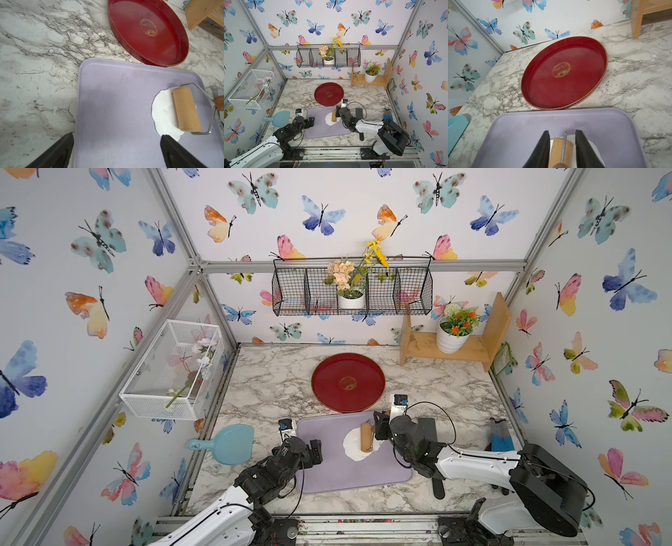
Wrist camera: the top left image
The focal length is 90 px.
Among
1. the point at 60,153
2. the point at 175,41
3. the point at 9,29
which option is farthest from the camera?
the point at 175,41

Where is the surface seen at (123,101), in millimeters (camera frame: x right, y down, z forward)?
(25, 36, 204)

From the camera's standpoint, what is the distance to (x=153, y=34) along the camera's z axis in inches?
12.35

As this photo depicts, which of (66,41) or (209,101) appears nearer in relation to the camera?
(66,41)

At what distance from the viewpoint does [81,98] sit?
18.2cm

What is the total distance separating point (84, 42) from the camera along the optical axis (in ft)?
0.747

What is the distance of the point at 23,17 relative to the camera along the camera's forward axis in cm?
20.4

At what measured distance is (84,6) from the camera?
264 mm

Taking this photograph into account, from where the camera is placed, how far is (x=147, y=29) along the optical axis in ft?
1.024

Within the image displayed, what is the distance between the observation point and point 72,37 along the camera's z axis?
22.2cm

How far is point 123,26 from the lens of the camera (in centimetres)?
28.1

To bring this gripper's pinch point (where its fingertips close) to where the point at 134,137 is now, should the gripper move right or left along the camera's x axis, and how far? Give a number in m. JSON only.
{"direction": "right", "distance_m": 0.040}

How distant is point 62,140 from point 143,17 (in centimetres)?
38.9

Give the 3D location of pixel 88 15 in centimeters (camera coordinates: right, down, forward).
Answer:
(-6.2, -17.2, 25.8)

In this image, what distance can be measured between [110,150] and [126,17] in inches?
13.22

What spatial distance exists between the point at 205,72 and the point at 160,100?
0.278 m

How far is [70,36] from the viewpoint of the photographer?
0.727 feet

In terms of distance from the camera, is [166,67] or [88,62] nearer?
[88,62]

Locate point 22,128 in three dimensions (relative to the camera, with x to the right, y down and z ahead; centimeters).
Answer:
(-13.3, 6.2, 14.6)

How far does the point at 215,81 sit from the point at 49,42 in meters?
0.557

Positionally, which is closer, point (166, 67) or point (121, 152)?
point (121, 152)

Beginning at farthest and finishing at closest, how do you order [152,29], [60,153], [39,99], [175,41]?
1. [175,41]
2. [152,29]
3. [39,99]
4. [60,153]

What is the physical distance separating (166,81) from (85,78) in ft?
0.724

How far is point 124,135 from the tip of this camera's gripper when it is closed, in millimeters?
100

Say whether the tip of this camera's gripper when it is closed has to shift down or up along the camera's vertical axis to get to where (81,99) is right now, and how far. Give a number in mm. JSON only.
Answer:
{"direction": "up", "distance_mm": 23}

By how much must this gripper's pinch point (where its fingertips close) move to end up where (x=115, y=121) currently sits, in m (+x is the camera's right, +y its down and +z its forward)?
(0.003, 0.017, 0.092)

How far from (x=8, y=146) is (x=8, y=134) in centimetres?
1.5
